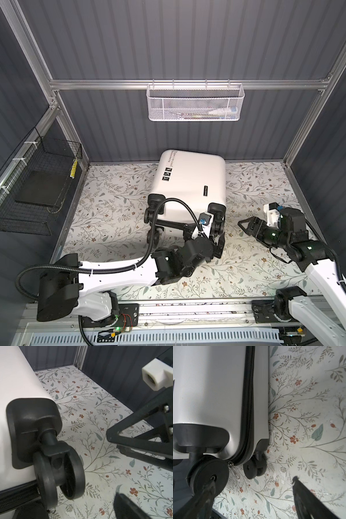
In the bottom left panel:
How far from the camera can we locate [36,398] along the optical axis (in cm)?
15.1

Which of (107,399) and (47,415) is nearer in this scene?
(47,415)

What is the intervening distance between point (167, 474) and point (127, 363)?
414mm

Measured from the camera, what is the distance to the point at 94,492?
33.1 cm

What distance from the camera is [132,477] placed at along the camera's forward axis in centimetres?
39.3

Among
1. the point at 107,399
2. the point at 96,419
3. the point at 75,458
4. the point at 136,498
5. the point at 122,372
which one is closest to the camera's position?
the point at 75,458

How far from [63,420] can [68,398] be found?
120mm

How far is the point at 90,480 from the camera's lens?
345 millimetres

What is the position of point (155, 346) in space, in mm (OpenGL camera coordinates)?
(226, 278, -529)

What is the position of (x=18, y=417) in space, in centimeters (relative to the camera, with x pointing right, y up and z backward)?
(-7.0, 1.4, -12.8)

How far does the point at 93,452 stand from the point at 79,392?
27.4 cm

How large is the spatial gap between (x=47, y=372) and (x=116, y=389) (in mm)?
335

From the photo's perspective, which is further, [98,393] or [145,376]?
[98,393]

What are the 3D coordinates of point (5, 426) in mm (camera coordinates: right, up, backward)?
(-78, 5, -116)

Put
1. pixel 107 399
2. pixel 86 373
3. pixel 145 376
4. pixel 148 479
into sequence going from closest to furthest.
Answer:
pixel 145 376 < pixel 148 479 < pixel 107 399 < pixel 86 373

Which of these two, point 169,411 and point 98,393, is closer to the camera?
point 169,411

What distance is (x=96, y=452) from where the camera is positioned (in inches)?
15.89

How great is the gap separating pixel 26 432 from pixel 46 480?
0.05 m

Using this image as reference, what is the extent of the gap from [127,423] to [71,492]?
0.10 metres

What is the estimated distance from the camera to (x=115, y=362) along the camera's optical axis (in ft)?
2.12

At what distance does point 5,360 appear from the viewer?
0.19 m

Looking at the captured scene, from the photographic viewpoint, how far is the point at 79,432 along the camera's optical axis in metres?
0.43

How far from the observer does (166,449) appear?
0.491ft
